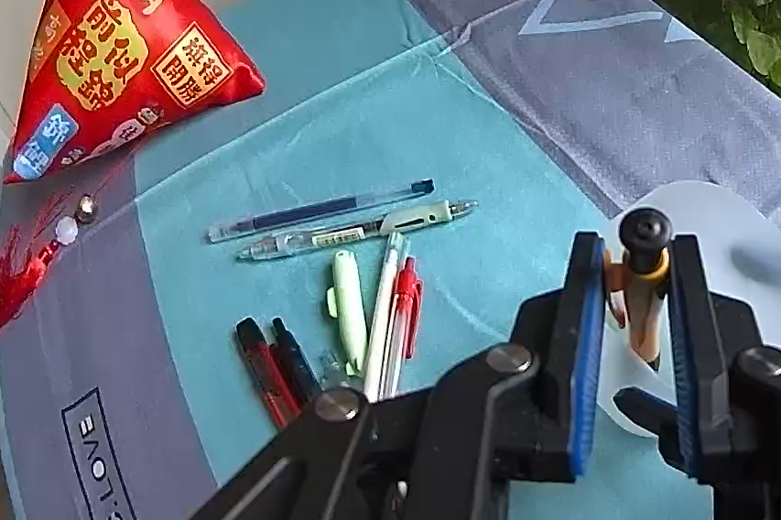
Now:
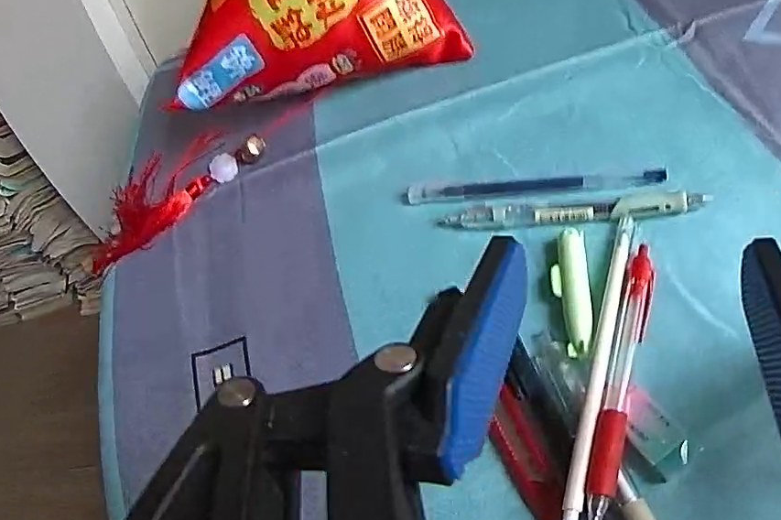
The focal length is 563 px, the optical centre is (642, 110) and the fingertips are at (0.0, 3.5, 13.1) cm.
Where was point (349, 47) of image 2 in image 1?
[149, 98]
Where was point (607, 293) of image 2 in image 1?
[377, 310]
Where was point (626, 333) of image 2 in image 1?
[393, 349]
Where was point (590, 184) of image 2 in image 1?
[362, 203]
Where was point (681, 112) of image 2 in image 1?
[454, 118]
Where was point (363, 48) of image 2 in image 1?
[162, 98]
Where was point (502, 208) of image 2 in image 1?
[284, 237]
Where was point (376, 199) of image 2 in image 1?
[186, 242]
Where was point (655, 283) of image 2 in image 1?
[423, 295]
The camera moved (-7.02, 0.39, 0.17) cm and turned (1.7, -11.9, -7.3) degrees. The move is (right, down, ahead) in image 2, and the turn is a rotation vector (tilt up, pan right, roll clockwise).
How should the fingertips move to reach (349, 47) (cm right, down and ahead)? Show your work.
Same point in image 1: (149, 98)
Lens distortion: too large to triangulate
Estimated depth ≈ 31.1 cm
Right of the camera ≈ -18.1 cm
Down from the camera ≈ -3.9 cm
From the fingertips = (right, down, depth) - fingertips = (-18.1, -3.9, 31.1) - (0.0, 3.5, 13.1) = (-18.1, -7.4, 18.0) cm
Between the fingers? no
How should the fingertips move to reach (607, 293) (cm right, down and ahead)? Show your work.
Same point in image 1: (377, 310)
Lens distortion: too large to triangulate
Estimated depth ≈ 24.9 cm
Right of the camera ≈ -1.6 cm
Down from the camera ≈ 8.4 cm
From the fingertips = (right, down, depth) - fingertips = (-1.6, 8.4, 24.9) - (0.0, 3.5, 13.1) = (-1.6, 4.9, 11.8) cm
Between the fingers? no
